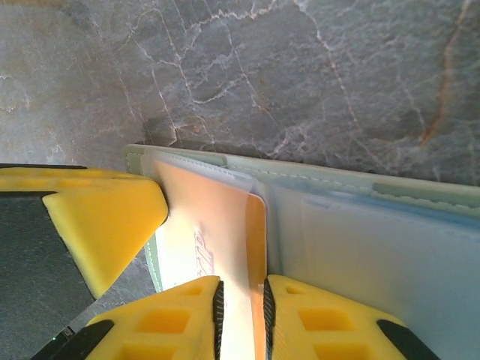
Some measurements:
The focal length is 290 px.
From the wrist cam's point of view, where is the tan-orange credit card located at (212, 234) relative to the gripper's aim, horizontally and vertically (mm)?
11mm left / 10mm up

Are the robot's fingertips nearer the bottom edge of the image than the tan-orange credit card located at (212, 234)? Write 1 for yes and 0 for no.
1

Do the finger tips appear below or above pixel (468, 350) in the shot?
above

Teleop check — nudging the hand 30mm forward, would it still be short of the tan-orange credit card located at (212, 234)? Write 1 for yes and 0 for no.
0

